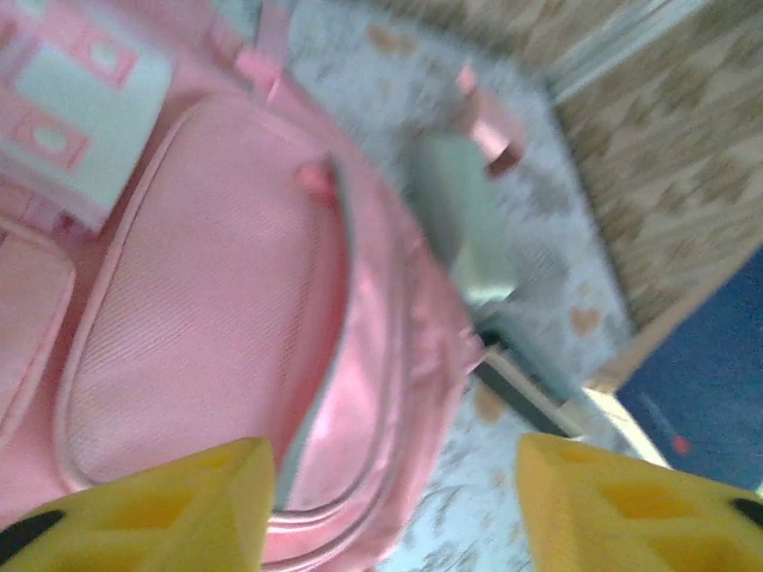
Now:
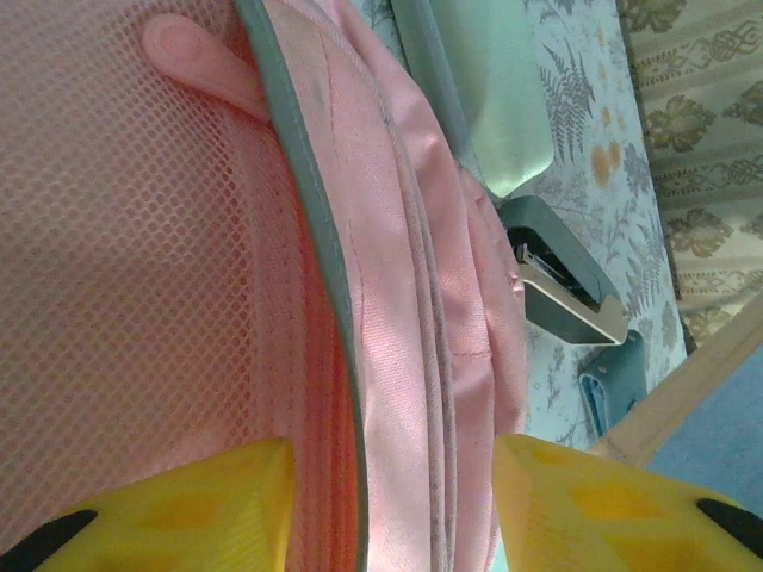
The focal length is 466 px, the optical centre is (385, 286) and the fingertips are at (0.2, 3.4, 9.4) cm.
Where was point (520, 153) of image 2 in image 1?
[484, 276]
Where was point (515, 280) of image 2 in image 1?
[462, 329]
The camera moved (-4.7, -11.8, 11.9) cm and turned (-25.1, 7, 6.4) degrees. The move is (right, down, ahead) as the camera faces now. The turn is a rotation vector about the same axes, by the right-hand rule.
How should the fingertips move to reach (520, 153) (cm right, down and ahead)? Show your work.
Match in image 1: (484, 276)
Lens distortion: small
With the camera's turn undone = (484, 276) rotated by (25.1, -7, -6.4) degrees = (419, 49)
Parallax in y = 49 − 153 = -104 px
Pixels from centre = 49 − 286 = -237 px
Depth = (focal length × move down − pixels from centre × move ahead) / parallax = (466 × (-11.8) − (-237) × 11.9) / (-104) = (-5498.8 − (-2820.3)) / (-104) = -2678.5 / (-104) = 25.8 cm
Right of the camera = (x − centre x) × depth / focal length = (520 − 385) × 25.8 / 466 = 7.5 cm
Down from the camera = (y − centre y) × depth / focal length = (153 − 286) × 25.8 / 466 = -7.4 cm
Offset = (right, down, depth) − fingertips = (7.5, -7.4, 25.8) − (0.2, 3.4, 9.4) = (7.3, -10.8, 16.4) cm
Would the fingertips close on that exact spot? no
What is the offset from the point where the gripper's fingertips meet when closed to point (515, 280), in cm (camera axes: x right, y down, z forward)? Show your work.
Match in image 1: (462, 329)
Lens distortion: small
With the camera's turn undone = (462, 329) rotated by (25.1, -7, -6.4) degrees = (399, 113)
Parallax in y = 113 − 280 = -167 px
Pixels from centre = 113 − 286 = -173 px
Depth = (focal length × move down − pixels from centre × move ahead) / parallax = (466 × (-11.8) − (-173) × 11.9) / (-167) = (-5498.8 − (-2058.7)) / (-167) = -3440.1 / (-167) = 20.6 cm
Right of the camera = (x − centre x) × depth / focal length = (515 − 385) × 20.6 / 466 = 5.7 cm
Down from the camera = (y − centre y) × depth / focal length = (280 − 286) × 20.6 / 466 = -0.3 cm
Offset = (right, down, depth) − fingertips = (5.7, -0.3, 20.6) − (0.2, 3.4, 9.4) = (5.5, -3.7, 11.2) cm
Would the fingertips close on that exact spot? no
